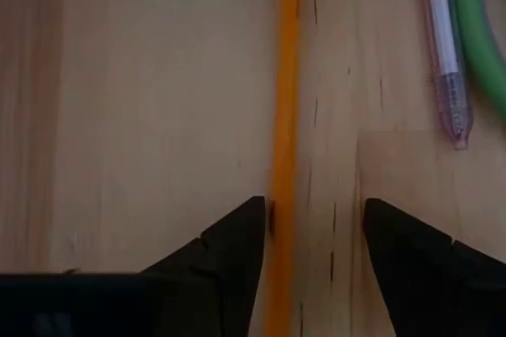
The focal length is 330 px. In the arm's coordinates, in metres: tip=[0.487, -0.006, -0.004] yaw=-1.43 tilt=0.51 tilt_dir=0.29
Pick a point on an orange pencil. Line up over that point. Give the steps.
Orange pencil: pixel (283, 182)
Going straight down, the gripper lands at: (321, 216)
Offset right in the image ~ -0.013 m
Offset up in the image ~ 0.012 m
Image right, in the arm's axes = (cos(yaw), sin(yaw)) = (cos(-1.43), sin(-1.43)) = (0.140, -0.990)
Image up, in the arm's axes = (-sin(yaw), cos(yaw)) = (0.990, 0.140)
Move = offset right * image right + offset up * image up = -0.013 * (0.140, -0.990) + 0.012 * (0.990, 0.140) = (0.010, 0.015) m
Goal = tip + move = (0.487, -0.006) + (0.010, 0.015) = (0.497, 0.009) m
Length of the move = sqrt(0.010**2 + 0.015**2) = 0.018 m
Already lined up (within 0.02 m)? 0.018 < 0.02, so yes
